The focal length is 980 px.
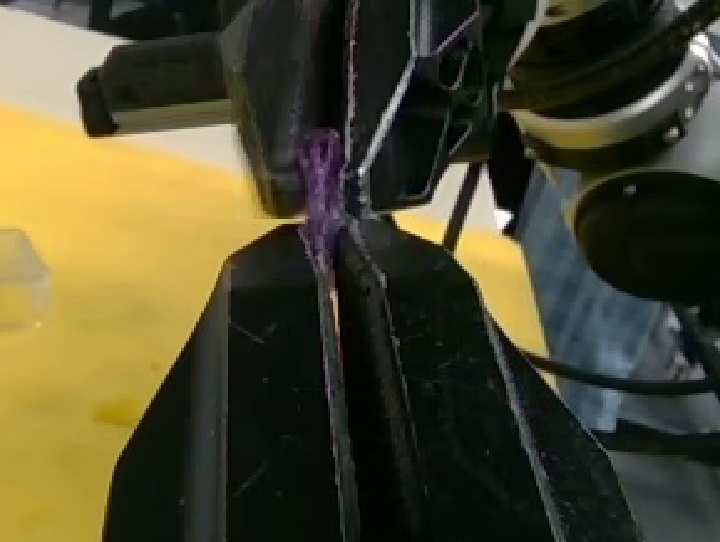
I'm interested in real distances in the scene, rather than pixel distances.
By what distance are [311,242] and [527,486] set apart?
30 millimetres

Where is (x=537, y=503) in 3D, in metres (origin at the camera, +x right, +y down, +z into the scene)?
(0.011, 0.014, 0.065)

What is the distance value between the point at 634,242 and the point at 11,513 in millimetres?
222

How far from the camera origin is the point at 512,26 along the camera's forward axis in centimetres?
16.7

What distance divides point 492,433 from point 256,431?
0.016m

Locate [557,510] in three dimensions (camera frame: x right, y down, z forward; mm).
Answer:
(12, 15, 66)

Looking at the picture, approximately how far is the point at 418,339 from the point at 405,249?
1.3 centimetres

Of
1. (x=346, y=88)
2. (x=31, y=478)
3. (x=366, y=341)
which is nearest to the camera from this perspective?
(x=366, y=341)

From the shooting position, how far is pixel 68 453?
1.023ft

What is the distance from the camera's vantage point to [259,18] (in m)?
0.136

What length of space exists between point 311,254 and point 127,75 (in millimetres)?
96

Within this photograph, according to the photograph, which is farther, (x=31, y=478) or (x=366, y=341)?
(x=31, y=478)

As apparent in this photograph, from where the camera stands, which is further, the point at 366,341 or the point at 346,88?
the point at 346,88

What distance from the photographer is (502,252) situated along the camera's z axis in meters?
0.544

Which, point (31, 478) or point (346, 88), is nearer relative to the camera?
point (346, 88)

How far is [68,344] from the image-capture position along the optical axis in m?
0.361

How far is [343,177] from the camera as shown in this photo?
0.336 ft

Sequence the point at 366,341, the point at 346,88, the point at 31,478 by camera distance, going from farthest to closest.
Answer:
1. the point at 31,478
2. the point at 346,88
3. the point at 366,341

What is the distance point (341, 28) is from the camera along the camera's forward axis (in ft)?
0.439

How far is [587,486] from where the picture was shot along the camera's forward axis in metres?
0.069

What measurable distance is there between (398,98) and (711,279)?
267 mm

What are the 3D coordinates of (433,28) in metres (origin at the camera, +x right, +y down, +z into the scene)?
(0.010, -0.033, 0.132)

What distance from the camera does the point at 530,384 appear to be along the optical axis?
7.5cm
